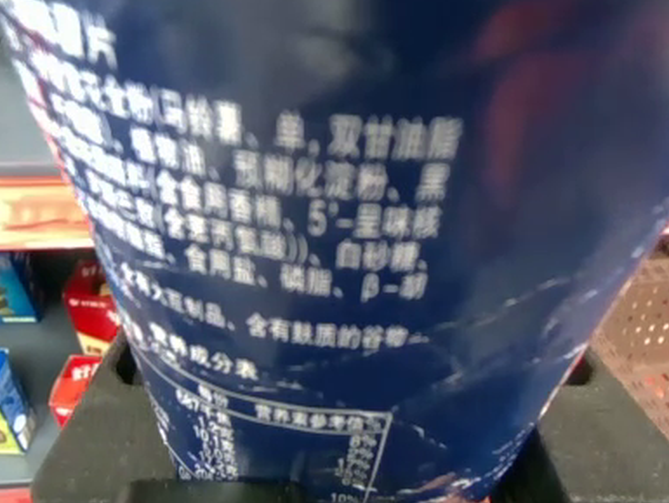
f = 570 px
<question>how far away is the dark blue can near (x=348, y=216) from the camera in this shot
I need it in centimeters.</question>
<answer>4.1cm</answer>
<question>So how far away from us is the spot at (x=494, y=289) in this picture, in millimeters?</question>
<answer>47mm</answer>
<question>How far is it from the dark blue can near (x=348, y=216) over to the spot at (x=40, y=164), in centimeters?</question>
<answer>30.2cm</answer>
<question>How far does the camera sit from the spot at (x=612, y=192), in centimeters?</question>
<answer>4.2cm</answer>
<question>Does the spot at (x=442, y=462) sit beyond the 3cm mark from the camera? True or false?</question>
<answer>True</answer>
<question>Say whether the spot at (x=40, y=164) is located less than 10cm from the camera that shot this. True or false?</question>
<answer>False</answer>
